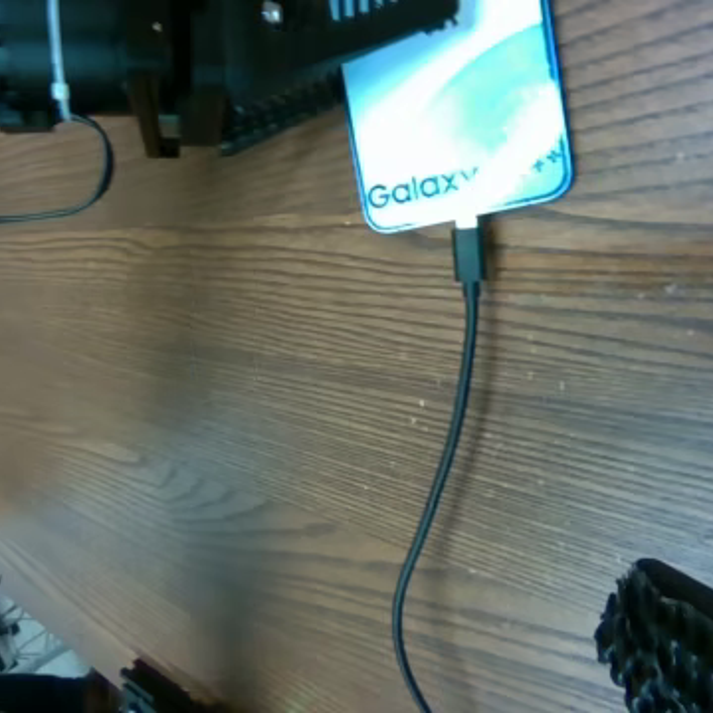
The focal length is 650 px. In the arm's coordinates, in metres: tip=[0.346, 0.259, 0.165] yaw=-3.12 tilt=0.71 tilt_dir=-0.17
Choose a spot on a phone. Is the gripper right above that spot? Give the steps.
Phone: pixel (456, 92)
Going straight down, the gripper lands at: (639, 340)
Offset right in the picture: about -0.072 m
Offset up in the picture: about 0.083 m
Picture right, in the arm's axes = (cos(yaw), sin(yaw)) = (cos(-3.12), sin(-3.12)) = (-1.000, -0.022)
Picture up, in the arm's axes = (-sin(yaw), cos(yaw)) = (0.022, -1.000)
Move = offset right * picture right + offset up * picture up = -0.072 * (-1.000, -0.022) + 0.083 * (0.022, -1.000) = (0.074, -0.081) m
Target = tip + move = (0.346, 0.259) + (0.074, -0.081) = (0.420, 0.178) m
Length of the move = sqrt(0.074^2 + (-0.081)^2) = 0.110 m
Lined up (within 0.02 m)? 0.110 >= 0.02, so no
